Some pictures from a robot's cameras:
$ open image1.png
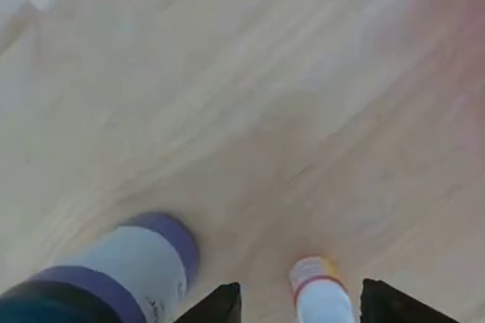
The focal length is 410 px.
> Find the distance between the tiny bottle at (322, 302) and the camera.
About 12.1 cm from the camera.
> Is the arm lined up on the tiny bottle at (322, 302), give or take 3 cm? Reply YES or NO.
YES
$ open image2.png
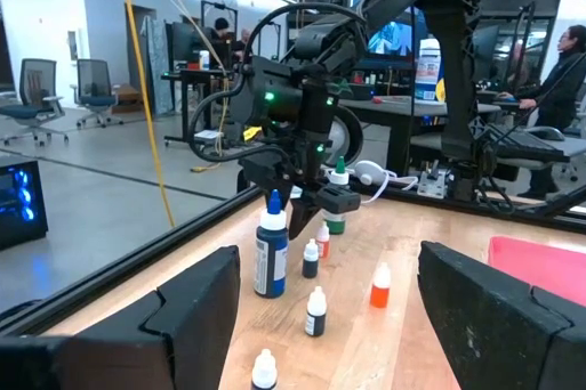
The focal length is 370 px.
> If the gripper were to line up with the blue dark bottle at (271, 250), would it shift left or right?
Looks like left.
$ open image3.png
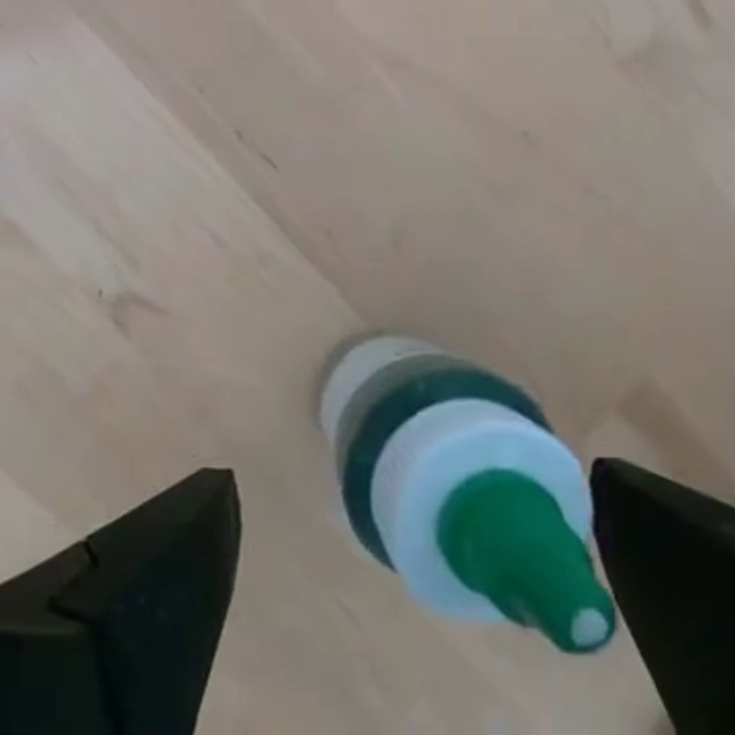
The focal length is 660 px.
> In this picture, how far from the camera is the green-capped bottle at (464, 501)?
It's about 9.2 cm away.
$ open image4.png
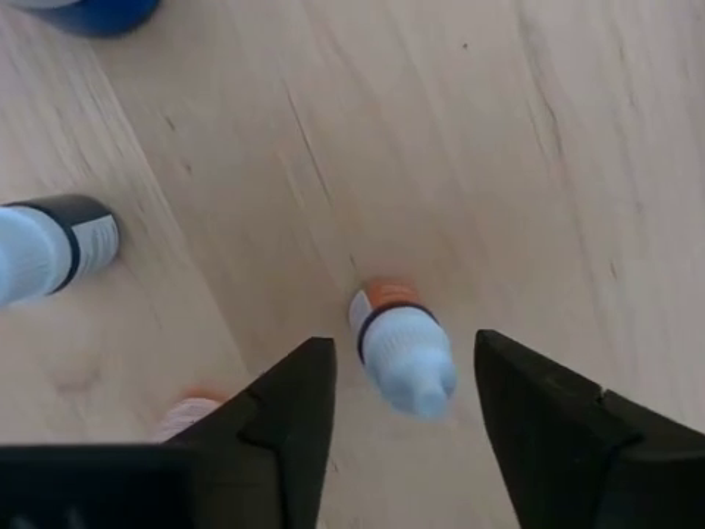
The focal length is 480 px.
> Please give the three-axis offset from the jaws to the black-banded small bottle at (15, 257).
6.6 cm left, 3.0 cm up and 2.3 cm back, gripper frame.
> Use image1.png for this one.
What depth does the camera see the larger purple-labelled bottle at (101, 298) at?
About 9.1 cm.
